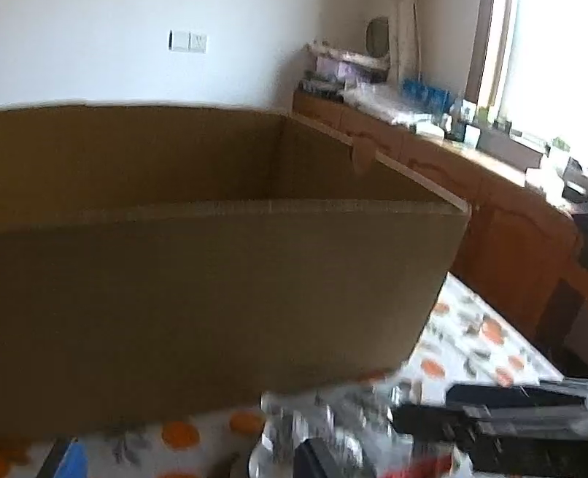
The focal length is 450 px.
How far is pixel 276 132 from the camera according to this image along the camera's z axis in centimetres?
43.0

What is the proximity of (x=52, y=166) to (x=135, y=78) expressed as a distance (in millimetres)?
1696

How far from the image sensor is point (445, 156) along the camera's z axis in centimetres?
155.8

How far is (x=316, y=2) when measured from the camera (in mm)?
2112

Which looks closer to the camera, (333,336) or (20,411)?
(20,411)

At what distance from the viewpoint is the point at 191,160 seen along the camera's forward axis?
0.398 m

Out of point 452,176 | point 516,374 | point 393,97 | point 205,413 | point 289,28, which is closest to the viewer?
point 205,413

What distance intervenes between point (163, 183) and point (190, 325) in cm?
23.4

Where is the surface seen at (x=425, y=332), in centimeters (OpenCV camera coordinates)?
(11.2, 7.3, 36.1)

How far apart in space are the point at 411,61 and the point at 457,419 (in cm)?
211.1

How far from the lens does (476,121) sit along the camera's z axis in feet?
5.869

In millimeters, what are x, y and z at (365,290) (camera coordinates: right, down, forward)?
(39, 27, 240)

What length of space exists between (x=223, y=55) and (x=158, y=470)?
2071 millimetres

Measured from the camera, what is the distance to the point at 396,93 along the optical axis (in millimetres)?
1977

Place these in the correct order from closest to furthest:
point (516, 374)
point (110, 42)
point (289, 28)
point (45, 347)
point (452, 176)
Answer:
point (45, 347) → point (516, 374) → point (452, 176) → point (110, 42) → point (289, 28)

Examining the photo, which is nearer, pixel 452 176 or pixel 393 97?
pixel 452 176

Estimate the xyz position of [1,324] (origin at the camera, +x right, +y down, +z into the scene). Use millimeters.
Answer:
(-109, 29, 140)

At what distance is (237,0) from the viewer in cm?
190.4

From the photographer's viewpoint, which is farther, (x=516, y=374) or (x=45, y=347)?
(x=516, y=374)

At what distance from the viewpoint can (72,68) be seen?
5.406 ft

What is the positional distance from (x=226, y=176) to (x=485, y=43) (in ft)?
5.939

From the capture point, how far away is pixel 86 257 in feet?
0.484

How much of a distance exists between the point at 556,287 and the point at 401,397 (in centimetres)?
120.7
